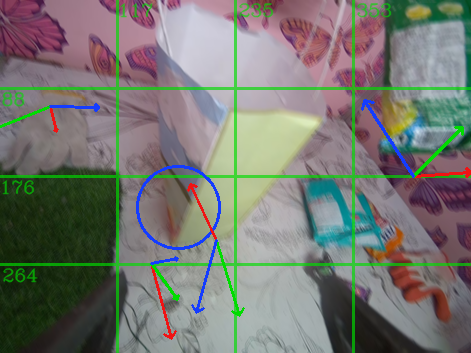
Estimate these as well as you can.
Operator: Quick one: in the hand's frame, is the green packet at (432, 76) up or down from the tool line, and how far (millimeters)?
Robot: Up: 81 millimeters
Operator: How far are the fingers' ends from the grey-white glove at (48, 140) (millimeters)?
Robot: Approx. 424 millimeters
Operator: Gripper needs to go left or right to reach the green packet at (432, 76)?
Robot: Right
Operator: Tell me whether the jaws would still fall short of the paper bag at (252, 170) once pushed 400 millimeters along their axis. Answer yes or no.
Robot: No
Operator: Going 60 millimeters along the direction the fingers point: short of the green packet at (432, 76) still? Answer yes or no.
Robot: Yes
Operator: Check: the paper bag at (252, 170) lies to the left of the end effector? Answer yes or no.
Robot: No
